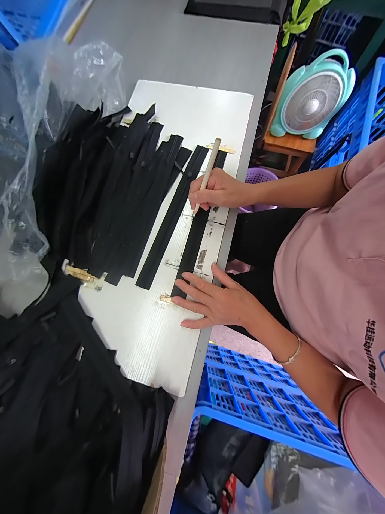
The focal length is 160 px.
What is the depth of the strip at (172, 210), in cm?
36.1
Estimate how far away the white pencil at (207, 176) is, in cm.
28.7
